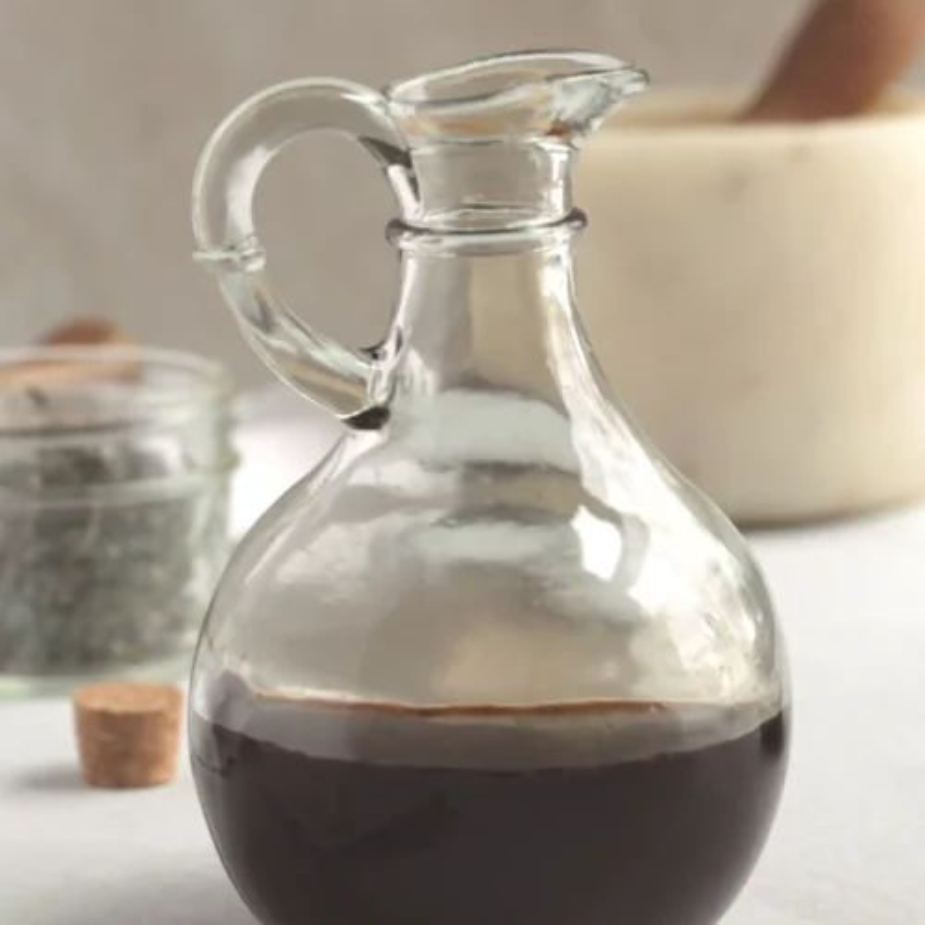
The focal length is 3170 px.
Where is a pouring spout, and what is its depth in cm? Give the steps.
Location: (504, 135)
Edge pixels: (404, 215), (637, 69)
Size in the image = sqrt((637 - 404)^2 + (215 - 69)^2) = 275 px
Actual size: about 4.6 cm
Distance from the camera = focal length * actual size / size in the image = 3170 * 4.6 / 275 = 53.0 cm
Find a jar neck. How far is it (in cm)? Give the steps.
Location: (487, 319)
Edge pixels: (394, 359), (570, 282)
Size in the image = sqrt((570 - 394)^2 + (359 - 282)^2) = 192 px
Actual size: about 3.3 cm
Distance from the camera = focal length * actual size / size in the image = 3170 * 3.3 / 192 = 54.5 cm
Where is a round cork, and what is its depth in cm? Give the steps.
Location: (128, 733)
Edge pixels: (95, 785), (160, 685)
Size in the image = sqrt((160 - 95)^2 + (785 - 685)^2) = 119 px
Actual size: about 2.4 cm
Distance from the camera = focal length * actual size / size in the image = 3170 * 2.4 / 119 = 63.9 cm
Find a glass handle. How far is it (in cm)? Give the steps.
Location: (241, 239)
Edge pixels: (285, 84), (300, 391)
Size in the image = sqrt((300 - 285)^2 + (391 - 84)^2) = 307 px
Actual size: about 5.3 cm
Distance from the camera = focal length * actual size / size in the image = 3170 * 5.3 / 307 = 54.7 cm
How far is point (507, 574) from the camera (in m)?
0.525
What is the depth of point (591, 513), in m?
0.534
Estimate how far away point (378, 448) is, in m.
0.542
